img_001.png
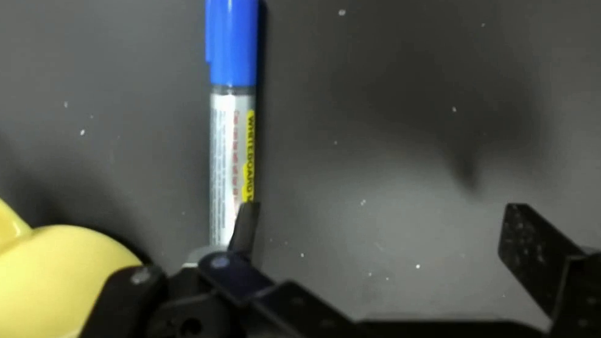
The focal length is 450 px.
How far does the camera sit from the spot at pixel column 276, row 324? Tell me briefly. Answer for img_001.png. Its depth is about 8.6 cm.
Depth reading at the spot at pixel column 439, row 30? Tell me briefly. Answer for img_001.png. Close to 17.5 cm.
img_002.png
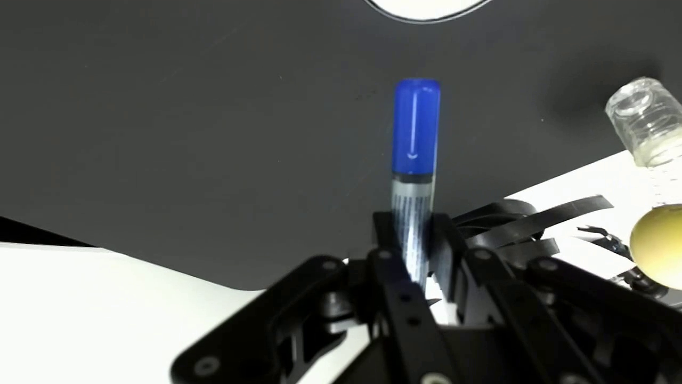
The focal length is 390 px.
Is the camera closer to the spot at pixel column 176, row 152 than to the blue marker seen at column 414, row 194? No
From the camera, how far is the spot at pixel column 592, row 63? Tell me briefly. 34.9 cm from the camera.
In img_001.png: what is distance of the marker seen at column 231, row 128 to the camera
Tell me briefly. Roughly 17.3 cm.
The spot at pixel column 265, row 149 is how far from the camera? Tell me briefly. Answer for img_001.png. 19.2 cm from the camera.
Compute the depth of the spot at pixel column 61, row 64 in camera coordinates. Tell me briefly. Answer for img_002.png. That's 29.7 cm.
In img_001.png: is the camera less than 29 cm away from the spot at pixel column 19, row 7 Yes
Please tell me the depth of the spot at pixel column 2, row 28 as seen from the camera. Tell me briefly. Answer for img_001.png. The spot at pixel column 2, row 28 sits about 18.3 cm away.
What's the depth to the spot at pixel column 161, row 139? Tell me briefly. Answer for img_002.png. About 37.4 cm from the camera.
